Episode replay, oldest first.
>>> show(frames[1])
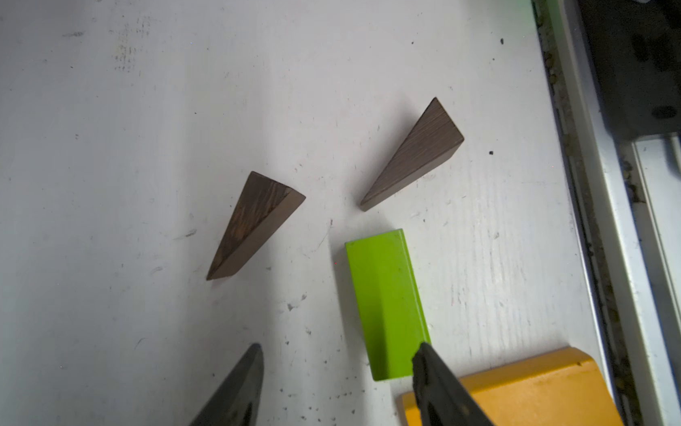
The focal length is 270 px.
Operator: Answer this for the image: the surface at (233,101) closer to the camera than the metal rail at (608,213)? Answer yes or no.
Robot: no
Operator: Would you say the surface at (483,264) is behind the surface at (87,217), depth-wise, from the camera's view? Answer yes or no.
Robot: no
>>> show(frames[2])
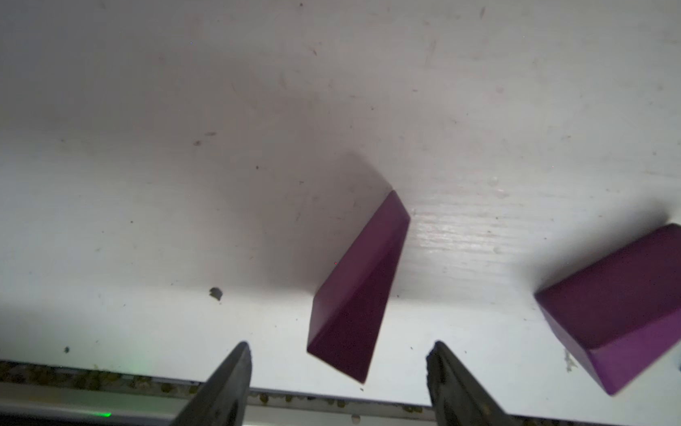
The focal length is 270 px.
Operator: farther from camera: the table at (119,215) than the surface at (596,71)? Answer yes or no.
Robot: yes
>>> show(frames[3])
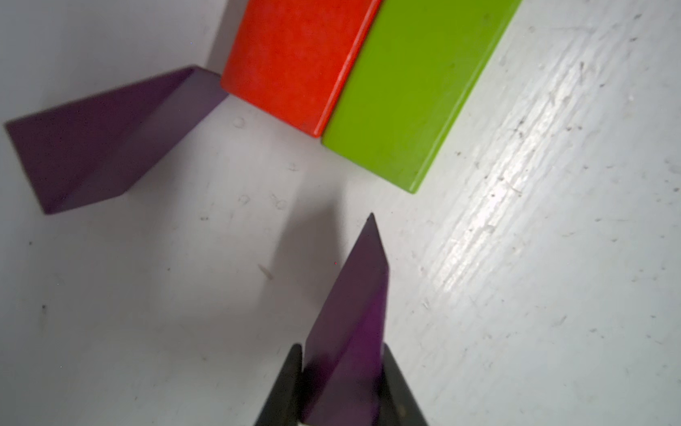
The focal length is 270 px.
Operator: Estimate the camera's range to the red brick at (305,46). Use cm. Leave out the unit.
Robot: 6.6
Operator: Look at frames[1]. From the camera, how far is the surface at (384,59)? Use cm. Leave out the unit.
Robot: 17.3
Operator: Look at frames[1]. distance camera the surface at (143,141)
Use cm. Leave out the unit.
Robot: 19.4
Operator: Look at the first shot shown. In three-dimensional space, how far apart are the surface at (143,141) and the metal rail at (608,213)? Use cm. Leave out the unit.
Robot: 29.3
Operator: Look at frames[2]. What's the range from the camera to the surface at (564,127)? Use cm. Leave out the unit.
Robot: 9.8
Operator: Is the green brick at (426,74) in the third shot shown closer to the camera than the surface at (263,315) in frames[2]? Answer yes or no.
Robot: yes
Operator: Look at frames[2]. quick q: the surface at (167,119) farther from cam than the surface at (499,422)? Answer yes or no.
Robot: yes
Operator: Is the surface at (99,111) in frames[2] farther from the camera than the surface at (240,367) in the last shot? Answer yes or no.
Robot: no
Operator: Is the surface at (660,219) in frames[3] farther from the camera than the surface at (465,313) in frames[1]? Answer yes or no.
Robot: no
